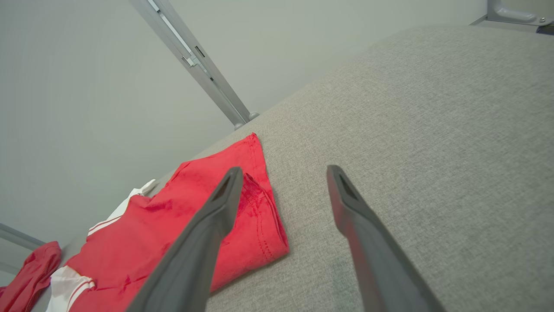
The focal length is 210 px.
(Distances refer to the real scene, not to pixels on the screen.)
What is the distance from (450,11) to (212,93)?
846mm

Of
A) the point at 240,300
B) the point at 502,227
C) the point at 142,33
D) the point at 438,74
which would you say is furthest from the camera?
the point at 142,33

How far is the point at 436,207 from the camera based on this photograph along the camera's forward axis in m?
0.15

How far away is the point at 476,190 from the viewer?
0.477 feet

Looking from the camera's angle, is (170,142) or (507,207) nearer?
(507,207)

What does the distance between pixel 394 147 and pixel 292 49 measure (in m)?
0.56

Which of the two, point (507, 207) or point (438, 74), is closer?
point (507, 207)

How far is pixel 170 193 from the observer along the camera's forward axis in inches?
12.18

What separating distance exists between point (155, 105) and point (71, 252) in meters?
0.42

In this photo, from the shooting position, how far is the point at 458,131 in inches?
7.12

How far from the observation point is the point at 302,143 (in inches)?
10.57

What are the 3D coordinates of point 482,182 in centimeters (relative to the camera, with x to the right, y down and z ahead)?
(14.7, 1.9, 14.7)

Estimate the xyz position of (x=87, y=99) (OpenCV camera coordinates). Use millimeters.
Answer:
(-542, -161, 591)

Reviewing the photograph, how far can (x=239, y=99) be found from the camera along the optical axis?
0.70 metres

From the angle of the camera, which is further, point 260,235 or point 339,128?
point 339,128

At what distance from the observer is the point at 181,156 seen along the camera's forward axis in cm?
75.6

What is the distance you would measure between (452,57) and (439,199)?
201 mm

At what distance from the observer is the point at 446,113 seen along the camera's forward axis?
0.20 metres

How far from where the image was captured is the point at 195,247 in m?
0.07

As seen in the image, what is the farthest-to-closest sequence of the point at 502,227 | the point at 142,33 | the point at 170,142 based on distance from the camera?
the point at 170,142, the point at 142,33, the point at 502,227

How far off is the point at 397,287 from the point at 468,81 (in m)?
0.25

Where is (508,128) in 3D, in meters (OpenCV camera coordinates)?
(0.186, -0.022, 0.162)

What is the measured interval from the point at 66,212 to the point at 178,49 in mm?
741
